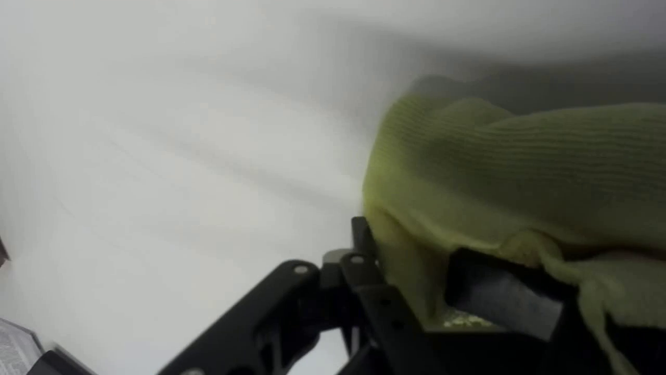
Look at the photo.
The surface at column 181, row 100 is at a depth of 18 cm.
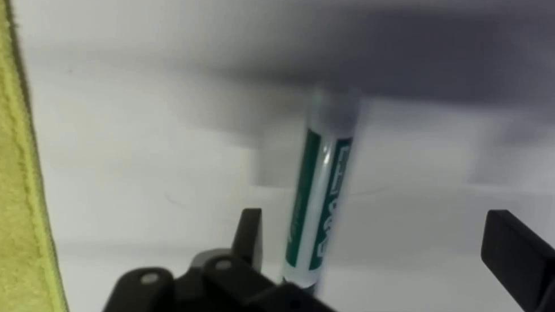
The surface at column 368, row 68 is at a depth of 16 cm.
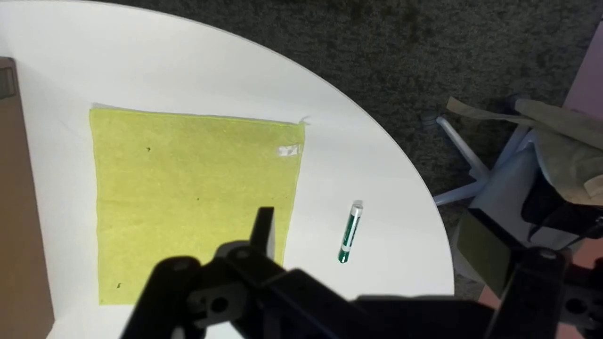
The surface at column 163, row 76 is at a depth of 50 cm.
